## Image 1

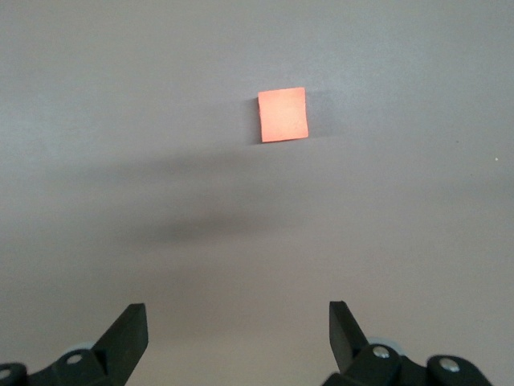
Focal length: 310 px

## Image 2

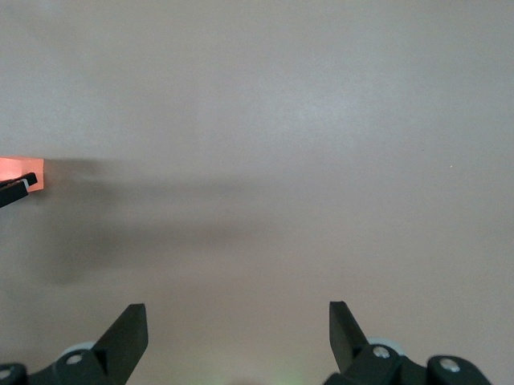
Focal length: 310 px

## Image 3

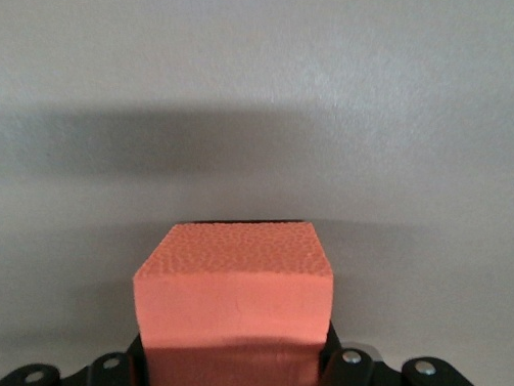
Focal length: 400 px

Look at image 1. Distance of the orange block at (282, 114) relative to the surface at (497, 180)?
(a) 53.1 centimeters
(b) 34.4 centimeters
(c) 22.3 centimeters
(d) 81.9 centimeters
b
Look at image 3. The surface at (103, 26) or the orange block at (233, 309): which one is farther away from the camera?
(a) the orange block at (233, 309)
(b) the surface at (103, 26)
b
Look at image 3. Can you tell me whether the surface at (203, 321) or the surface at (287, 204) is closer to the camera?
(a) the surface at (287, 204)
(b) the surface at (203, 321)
b
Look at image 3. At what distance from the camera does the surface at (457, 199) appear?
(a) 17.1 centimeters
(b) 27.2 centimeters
a
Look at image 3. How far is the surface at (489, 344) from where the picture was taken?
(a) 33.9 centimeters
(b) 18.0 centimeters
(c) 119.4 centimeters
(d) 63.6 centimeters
b
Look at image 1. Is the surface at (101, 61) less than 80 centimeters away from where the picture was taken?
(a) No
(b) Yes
b
